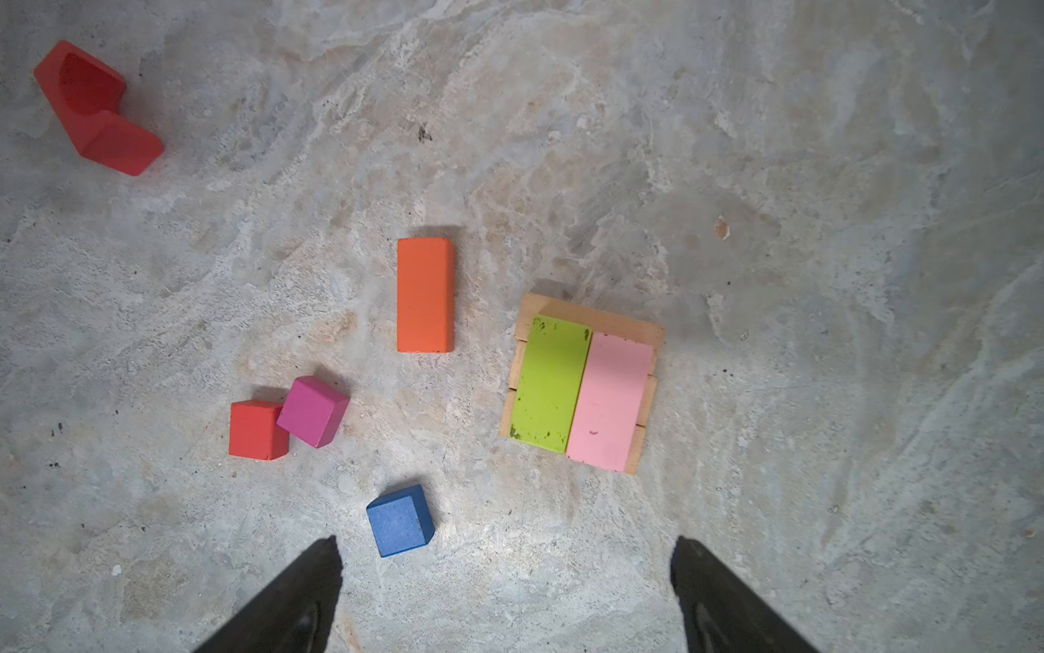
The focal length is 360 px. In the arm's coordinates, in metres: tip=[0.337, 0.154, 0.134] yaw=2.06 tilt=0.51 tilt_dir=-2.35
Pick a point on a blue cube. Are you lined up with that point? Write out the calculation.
Blue cube: pixel (400, 520)
Going straight down, the gripper lands at: (533, 449)
Gap right in the picture ≈ -0.075 m
Gap up in the picture ≈ -0.037 m
Picture right, in the arm's axes = (cos(yaw), sin(yaw)) = (cos(2.06), sin(2.06)) = (-0.470, 0.883)
Picture up, in the arm's axes = (-sin(yaw), cos(yaw)) = (-0.883, -0.470)
Move = gap right × picture right + gap up × picture up = -0.075 × (-0.470, 0.883) + (-0.037) × (-0.883, -0.470) = (0.068, -0.049) m
Goal = tip + move = (0.337, 0.154) + (0.068, -0.049) = (0.405, 0.105) m
Length of the move = √(0.068² + (-0.049)²) = 0.084 m
Lined up (within 0.02 m)? 0.084 ≥ 0.02, so no
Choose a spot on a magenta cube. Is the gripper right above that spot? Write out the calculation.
Magenta cube: pixel (313, 411)
Going straight down, the gripper lands at: (533, 449)
Gap right in the picture ≈ -0.130 m
Gap up in the picture ≈ 0.020 m
Picture right, in the arm's axes = (cos(yaw), sin(yaw)) = (cos(2.06), sin(2.06)) = (-0.470, 0.883)
Picture up, in the arm's axes = (-sin(yaw), cos(yaw)) = (-0.883, -0.470)
Move = gap right × picture right + gap up × picture up = -0.130 × (-0.470, 0.883) + 0.020 × (-0.883, -0.470) = (0.043, -0.124) m
Goal = tip + move = (0.337, 0.154) + (0.043, -0.124) = (0.380, 0.030) m
Length of the move = √(0.043² + (-0.124)²) = 0.131 m
Lined up (within 0.02 m)? 0.131 ≥ 0.02, so no
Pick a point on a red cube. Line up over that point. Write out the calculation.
Red cube: pixel (257, 430)
Going straight down, the gripper lands at: (533, 449)
Gap right in the picture ≈ -0.168 m
Gap up in the picture ≈ 0.009 m
Picture right, in the arm's axes = (cos(yaw), sin(yaw)) = (cos(2.06), sin(2.06)) = (-0.470, 0.883)
Picture up, in the arm's axes = (-sin(yaw), cos(yaw)) = (-0.883, -0.470)
Move = gap right × picture right + gap up × picture up = -0.168 × (-0.470, 0.883) + 0.009 × (-0.883, -0.470) = (0.071, -0.153) m
Goal = tip + move = (0.337, 0.154) + (0.071, -0.153) = (0.408, 0.001) m
Length of the move = √(0.071² + (-0.153)²) = 0.169 m
Lined up before the move (within 0.02 m)? 0.169 ≥ 0.02, so no
